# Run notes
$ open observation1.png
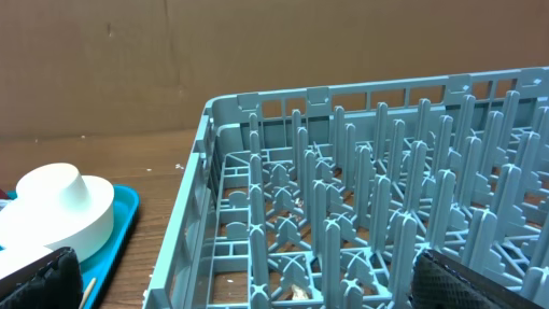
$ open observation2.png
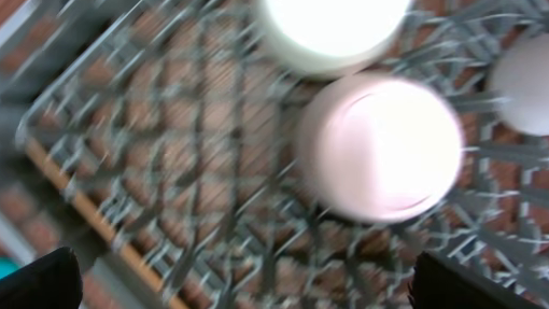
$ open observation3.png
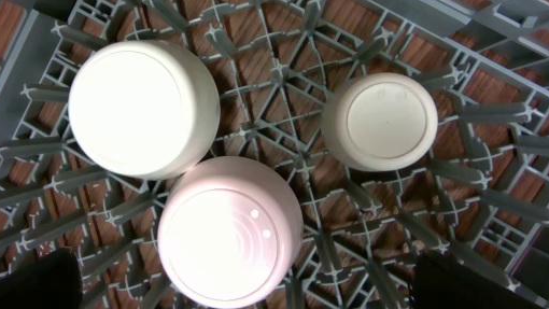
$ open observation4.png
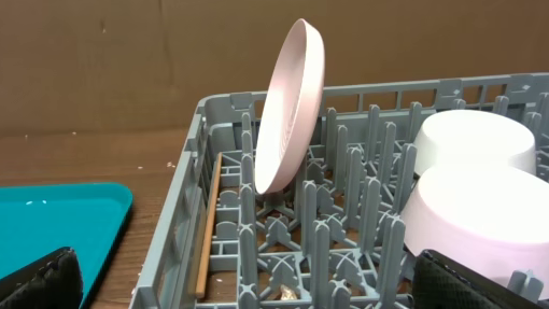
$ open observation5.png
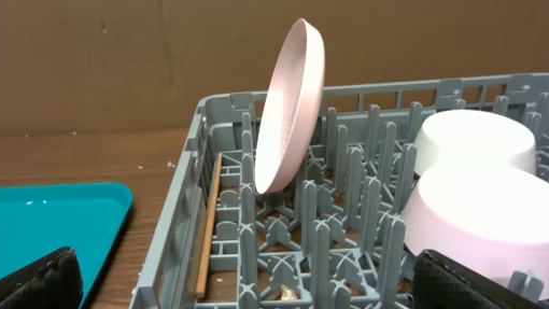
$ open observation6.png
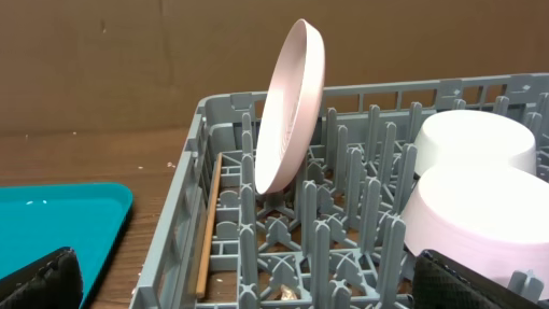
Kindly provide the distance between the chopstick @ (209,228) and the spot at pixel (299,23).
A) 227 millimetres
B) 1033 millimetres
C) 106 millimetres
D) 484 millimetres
A
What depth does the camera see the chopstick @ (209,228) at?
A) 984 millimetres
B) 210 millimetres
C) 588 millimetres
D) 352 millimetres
D
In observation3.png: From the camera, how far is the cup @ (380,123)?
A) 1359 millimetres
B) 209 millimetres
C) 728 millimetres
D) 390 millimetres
B
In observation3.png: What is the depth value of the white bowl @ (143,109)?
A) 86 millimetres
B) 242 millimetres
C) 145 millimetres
B
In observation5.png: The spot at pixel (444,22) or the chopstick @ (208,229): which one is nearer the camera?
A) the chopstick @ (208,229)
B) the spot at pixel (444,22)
A
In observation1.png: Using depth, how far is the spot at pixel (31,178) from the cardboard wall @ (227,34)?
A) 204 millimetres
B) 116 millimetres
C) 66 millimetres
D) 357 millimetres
D
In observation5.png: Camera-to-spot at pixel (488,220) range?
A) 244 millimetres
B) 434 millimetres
A
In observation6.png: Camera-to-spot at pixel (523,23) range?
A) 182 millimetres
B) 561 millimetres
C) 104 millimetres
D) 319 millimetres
B
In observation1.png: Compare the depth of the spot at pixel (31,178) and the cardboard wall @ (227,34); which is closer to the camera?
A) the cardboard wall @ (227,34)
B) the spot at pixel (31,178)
B
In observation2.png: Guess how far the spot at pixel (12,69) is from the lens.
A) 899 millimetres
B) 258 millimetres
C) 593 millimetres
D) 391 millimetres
B
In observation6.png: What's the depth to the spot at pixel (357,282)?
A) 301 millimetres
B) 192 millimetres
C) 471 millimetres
A
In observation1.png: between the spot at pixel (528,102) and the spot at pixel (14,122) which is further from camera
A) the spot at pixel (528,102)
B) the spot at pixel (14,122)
B
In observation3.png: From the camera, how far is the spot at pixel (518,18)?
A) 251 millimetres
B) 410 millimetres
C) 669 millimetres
A
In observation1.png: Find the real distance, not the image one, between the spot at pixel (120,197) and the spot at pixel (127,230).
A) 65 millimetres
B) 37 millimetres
A
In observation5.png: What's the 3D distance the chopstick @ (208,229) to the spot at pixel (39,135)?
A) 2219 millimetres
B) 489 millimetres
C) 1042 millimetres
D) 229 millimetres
B
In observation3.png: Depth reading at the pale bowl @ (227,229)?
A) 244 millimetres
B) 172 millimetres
A
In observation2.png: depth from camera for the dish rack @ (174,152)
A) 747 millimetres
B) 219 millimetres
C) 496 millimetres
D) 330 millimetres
D
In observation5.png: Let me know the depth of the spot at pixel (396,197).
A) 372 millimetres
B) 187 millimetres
A
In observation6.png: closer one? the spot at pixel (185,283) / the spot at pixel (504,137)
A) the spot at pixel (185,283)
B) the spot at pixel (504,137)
A
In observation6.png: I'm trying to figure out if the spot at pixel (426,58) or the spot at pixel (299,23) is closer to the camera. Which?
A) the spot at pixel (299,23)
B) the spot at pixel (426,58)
A
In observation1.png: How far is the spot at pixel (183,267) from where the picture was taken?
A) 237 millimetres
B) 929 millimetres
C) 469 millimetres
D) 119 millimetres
A
